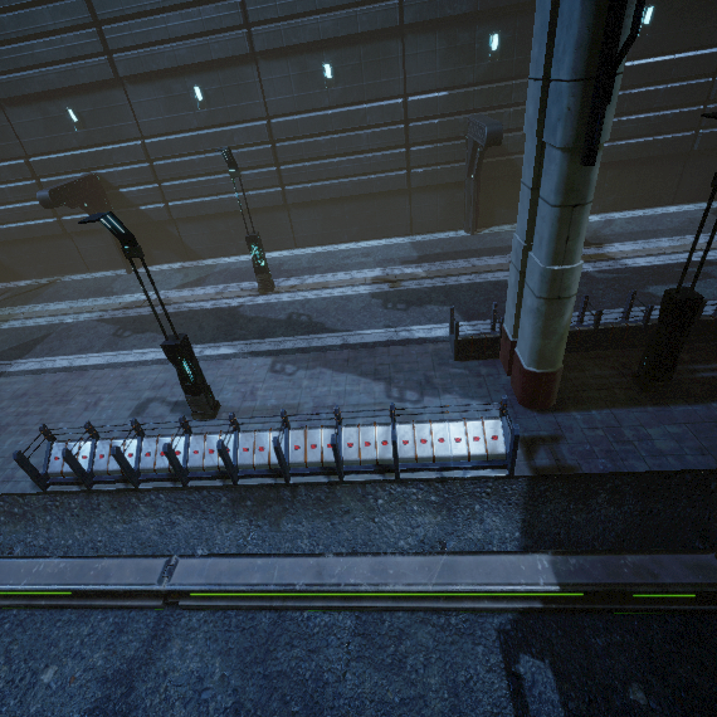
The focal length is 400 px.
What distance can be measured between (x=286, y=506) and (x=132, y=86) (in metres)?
18.9

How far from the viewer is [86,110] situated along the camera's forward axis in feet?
57.3

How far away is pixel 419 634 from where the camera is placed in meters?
7.23

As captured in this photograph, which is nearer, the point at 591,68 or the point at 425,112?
the point at 591,68

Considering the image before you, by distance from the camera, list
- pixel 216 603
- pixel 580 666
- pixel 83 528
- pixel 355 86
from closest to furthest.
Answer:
1. pixel 580 666
2. pixel 216 603
3. pixel 83 528
4. pixel 355 86

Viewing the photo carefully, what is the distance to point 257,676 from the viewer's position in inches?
274

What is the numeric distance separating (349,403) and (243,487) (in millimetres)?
3378

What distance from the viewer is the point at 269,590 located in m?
7.41

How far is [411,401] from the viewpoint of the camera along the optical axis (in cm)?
1049

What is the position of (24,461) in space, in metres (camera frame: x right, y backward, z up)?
(-7.60, -8.89, -2.33)

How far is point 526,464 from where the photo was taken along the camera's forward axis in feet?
28.1

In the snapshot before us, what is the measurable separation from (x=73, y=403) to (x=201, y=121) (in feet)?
43.7

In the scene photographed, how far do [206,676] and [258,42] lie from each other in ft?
66.4

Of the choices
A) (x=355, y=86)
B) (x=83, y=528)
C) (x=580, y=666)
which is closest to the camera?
(x=580, y=666)

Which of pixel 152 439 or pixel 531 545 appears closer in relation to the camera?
pixel 531 545

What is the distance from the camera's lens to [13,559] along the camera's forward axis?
27.7 ft

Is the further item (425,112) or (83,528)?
(425,112)

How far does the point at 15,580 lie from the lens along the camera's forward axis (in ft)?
26.4

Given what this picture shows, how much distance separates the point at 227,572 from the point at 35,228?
22230 millimetres

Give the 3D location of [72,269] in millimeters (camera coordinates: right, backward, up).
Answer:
(-16211, -22084, 5018)

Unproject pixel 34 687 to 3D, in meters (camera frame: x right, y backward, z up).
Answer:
(-5.88, -7.14, -5.96)

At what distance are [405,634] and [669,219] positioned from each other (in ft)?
65.2

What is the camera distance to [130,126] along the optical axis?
17.8 meters
